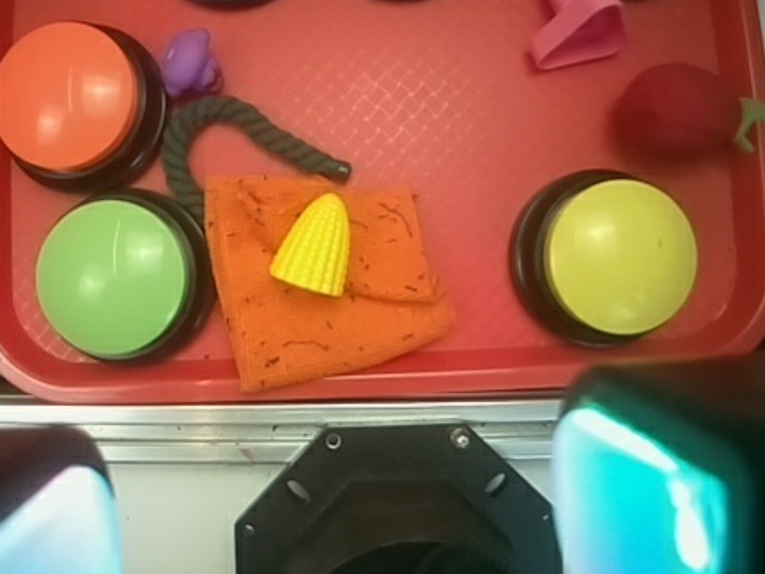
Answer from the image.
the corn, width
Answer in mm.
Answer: Close to 27 mm.
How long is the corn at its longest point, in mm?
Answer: 44 mm or so.
